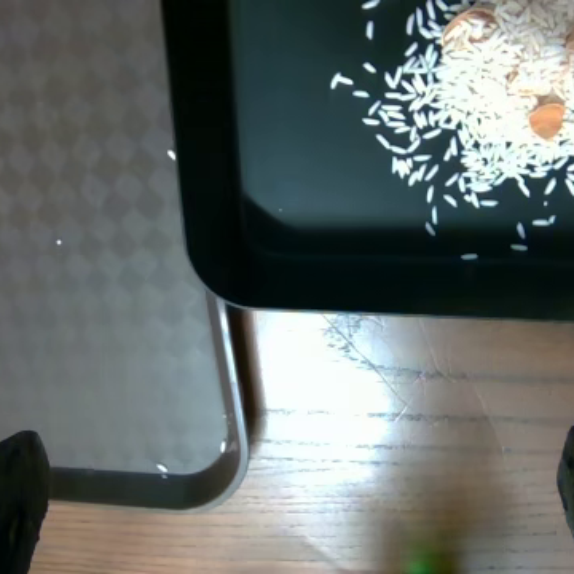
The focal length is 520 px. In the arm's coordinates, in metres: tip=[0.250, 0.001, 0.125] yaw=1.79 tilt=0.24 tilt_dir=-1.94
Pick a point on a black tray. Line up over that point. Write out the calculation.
Black tray: pixel (306, 236)
Spot straight below the gripper: (355, 286)
Error right in the image ≈ -0.023 m
Error up in the image ≈ 0.015 m
Image right, in the arm's axes = (cos(yaw), sin(yaw)) = (cos(1.79), sin(1.79)) = (-0.217, 0.976)
Image up, in the arm's axes = (-sin(yaw), cos(yaw)) = (-0.976, -0.217)
Move = error right × image right + error up × image up = -0.023 × (-0.217, 0.976) + 0.015 × (-0.976, -0.217) = (-0.010, -0.026) m
Target = tip + move = (0.250, 0.001) + (-0.010, -0.026) = (0.240, -0.025) m
Length of the move = √((-0.010)² + (-0.026)²) = 0.028 m
Lined up already (within 0.02 m)? 0.028 ≥ 0.02, so no
